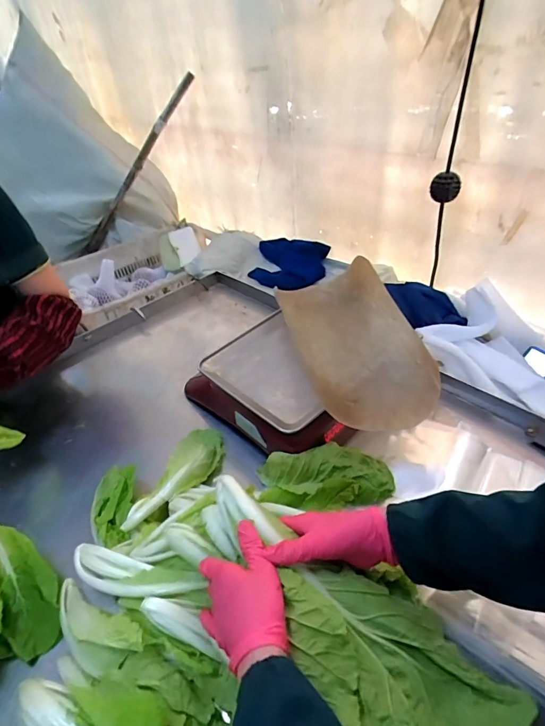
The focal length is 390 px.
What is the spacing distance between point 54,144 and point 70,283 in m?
0.66

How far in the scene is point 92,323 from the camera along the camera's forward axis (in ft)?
3.46

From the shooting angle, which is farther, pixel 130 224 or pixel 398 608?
pixel 130 224

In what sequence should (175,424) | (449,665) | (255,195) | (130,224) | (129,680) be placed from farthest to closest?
(130,224)
(255,195)
(175,424)
(129,680)
(449,665)

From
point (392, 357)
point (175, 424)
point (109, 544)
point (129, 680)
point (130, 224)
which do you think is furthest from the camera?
point (130, 224)

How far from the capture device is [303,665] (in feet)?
1.12

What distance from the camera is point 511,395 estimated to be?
72.1 centimetres

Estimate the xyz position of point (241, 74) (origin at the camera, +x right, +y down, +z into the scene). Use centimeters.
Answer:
(-8.3, -78.7, 107.6)

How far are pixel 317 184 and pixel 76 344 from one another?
0.78m

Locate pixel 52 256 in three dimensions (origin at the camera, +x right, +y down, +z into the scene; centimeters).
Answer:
(-96.3, -46.7, 173.1)

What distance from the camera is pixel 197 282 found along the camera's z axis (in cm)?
110.2

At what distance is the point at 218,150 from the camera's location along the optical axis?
4.432 ft

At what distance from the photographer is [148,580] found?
0.49m

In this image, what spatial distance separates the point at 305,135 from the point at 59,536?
1.06 metres

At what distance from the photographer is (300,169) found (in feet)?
3.62

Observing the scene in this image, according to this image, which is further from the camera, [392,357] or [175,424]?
[175,424]

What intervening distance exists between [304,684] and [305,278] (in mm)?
981

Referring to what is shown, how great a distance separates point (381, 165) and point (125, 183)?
0.98m

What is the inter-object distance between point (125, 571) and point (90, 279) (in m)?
1.10

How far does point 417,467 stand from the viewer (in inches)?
23.90

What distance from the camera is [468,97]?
79.9 centimetres

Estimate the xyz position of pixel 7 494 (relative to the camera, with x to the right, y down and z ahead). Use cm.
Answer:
(-45.2, 22.4, 67.2)
